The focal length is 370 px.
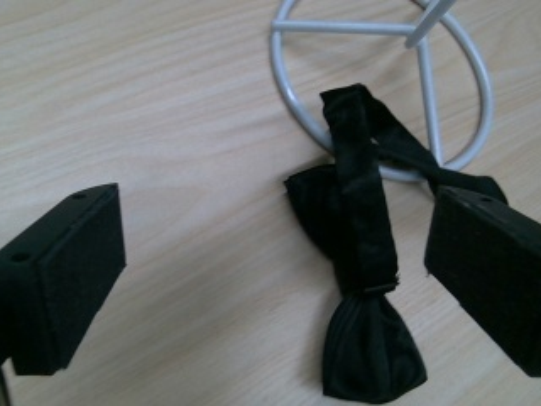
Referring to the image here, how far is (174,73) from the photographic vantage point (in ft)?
0.574

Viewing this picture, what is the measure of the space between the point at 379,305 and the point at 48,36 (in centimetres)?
18.9

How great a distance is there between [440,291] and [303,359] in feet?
0.252

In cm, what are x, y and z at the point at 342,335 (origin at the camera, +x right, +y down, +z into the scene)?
(2.8, 5.3, 14.7)

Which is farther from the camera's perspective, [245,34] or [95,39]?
[245,34]

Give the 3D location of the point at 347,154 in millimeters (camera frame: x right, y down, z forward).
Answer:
(28, -18, 135)

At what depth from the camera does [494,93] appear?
234 millimetres

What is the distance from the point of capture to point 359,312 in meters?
0.150

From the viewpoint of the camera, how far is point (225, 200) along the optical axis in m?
0.163

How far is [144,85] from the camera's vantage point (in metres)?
0.168

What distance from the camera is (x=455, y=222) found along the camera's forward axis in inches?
3.64

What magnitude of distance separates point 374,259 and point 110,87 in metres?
0.136

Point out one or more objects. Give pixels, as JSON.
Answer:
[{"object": "black fabric bow tie", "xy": [355, 279]}]

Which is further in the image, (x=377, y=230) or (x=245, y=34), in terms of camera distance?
(x=245, y=34)

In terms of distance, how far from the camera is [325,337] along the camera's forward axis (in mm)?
157

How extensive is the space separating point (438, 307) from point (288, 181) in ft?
0.307

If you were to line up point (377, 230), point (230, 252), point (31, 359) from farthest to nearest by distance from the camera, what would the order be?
point (230, 252)
point (377, 230)
point (31, 359)

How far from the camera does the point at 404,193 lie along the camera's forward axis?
0.192 m
